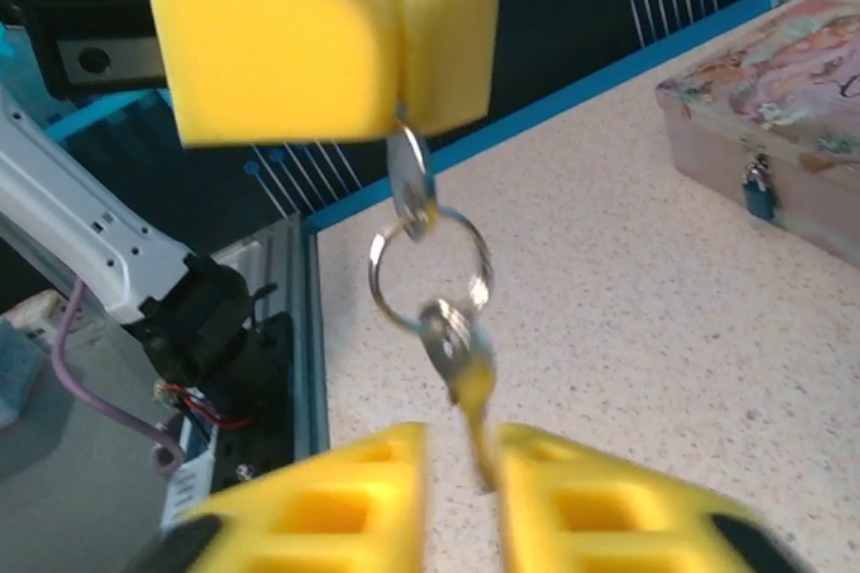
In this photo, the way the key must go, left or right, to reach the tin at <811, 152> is right.
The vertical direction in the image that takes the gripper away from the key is down.
